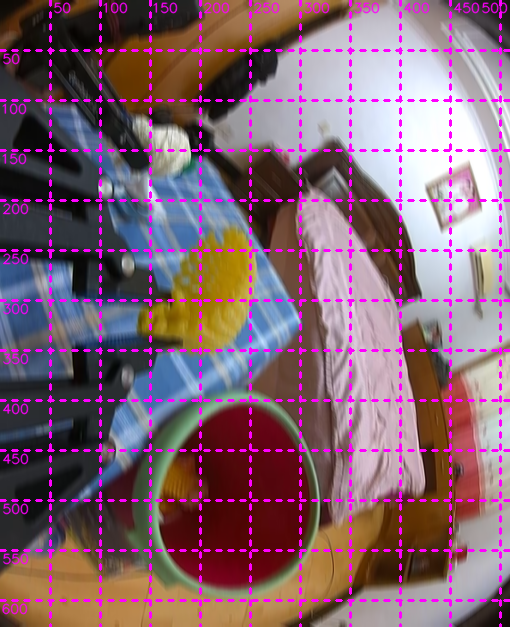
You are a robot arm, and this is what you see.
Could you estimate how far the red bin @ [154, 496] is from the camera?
Maybe 14cm.
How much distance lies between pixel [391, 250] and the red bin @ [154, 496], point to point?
roughly 278cm
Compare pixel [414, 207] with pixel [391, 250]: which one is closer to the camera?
Pixel [414, 207], by the look of it.
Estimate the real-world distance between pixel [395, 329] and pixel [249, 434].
242cm or so.
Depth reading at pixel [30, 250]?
4cm.
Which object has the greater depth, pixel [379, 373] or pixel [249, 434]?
The farther one is pixel [379, 373].
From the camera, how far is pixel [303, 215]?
I'd estimate 153cm.
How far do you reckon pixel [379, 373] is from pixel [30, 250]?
The distance is about 131cm.
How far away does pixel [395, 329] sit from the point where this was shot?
Pixel [395, 329] sits about 226cm away.
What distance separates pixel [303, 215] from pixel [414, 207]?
About 143cm apart.
